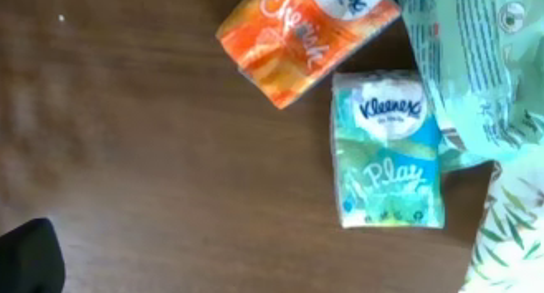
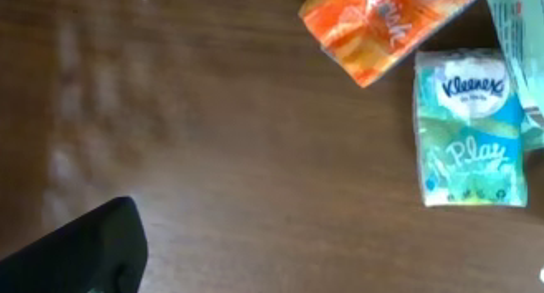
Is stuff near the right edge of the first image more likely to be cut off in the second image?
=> yes
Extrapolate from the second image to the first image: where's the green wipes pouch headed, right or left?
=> left
